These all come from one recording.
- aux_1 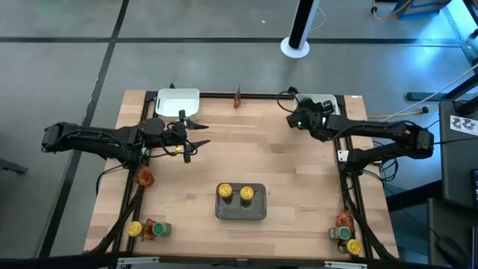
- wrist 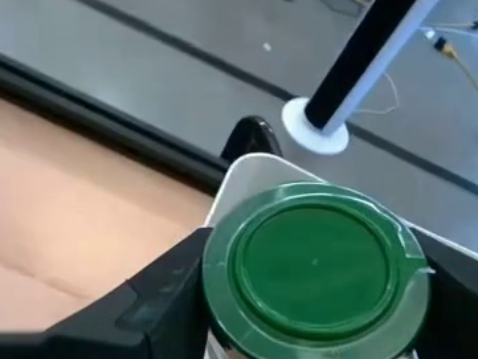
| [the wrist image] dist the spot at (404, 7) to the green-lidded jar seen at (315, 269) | 1.36 m |
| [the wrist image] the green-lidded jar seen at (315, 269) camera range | 0.08 m |
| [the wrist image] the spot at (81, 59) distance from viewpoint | 1.54 m |
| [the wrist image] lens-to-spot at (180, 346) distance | 0.07 m |
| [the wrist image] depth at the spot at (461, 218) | 1.76 m |
